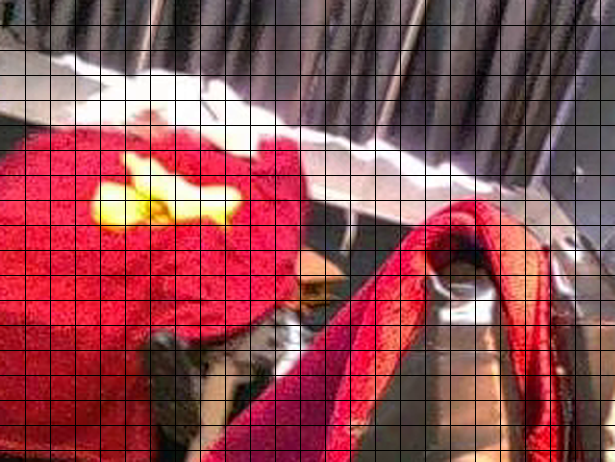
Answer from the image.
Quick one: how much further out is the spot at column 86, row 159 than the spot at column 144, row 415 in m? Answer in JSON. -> {"value_m": 0.30}
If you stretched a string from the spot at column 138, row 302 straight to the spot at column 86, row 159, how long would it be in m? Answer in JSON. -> {"value_m": 0.38}
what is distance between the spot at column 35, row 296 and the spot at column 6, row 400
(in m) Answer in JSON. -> {"value_m": 0.15}
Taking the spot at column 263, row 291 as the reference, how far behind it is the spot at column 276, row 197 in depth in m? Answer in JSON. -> {"value_m": 0.27}
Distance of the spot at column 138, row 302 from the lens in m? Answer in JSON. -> {"value_m": 1.29}
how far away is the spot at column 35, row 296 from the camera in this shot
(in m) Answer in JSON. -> {"value_m": 1.27}
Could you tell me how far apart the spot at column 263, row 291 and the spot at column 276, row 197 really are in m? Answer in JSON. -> {"value_m": 0.32}
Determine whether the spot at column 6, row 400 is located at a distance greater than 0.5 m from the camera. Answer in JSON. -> {"value": true}
